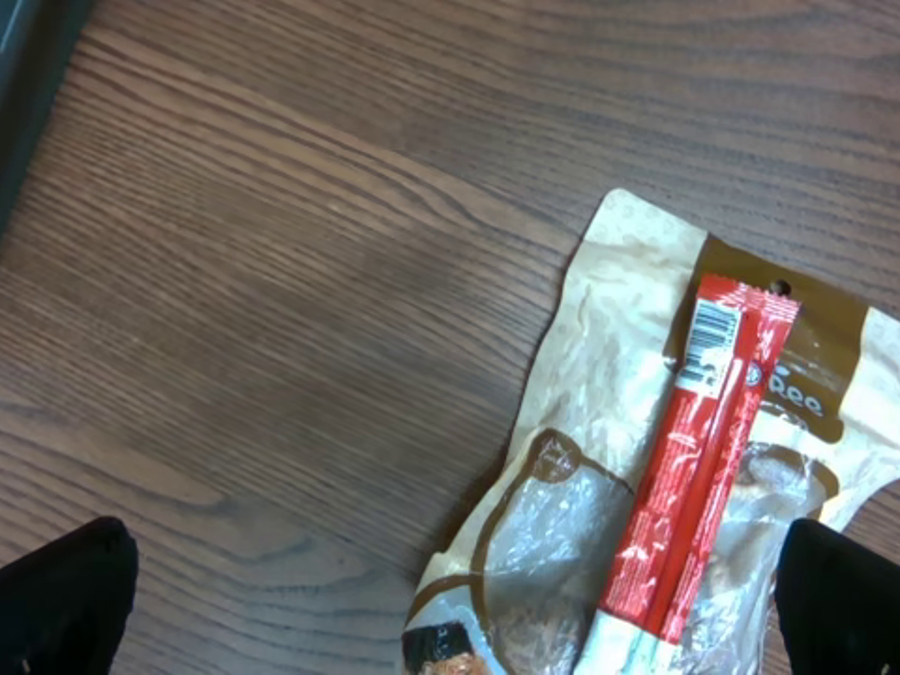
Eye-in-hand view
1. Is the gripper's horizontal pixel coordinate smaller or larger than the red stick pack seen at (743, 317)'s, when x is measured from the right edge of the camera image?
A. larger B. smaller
A.
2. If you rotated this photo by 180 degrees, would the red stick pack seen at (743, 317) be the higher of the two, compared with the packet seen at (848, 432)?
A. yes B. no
B.
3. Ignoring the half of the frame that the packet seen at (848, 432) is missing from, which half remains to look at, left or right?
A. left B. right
B.
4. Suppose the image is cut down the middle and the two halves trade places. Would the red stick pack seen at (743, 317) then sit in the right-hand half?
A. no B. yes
A.
